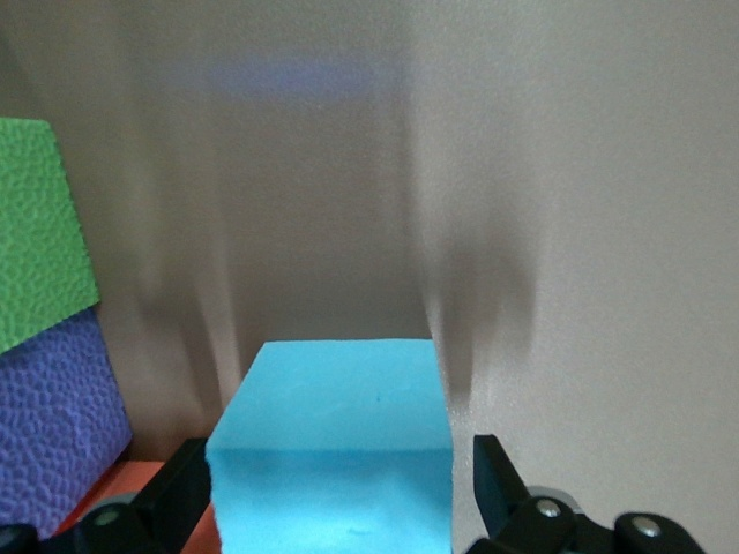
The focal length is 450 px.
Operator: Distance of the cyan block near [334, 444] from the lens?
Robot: Around 10.9 centimeters
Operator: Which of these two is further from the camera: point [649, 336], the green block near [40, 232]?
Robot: Point [649, 336]
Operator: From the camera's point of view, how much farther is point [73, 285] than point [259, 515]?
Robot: Around 3.3 centimeters
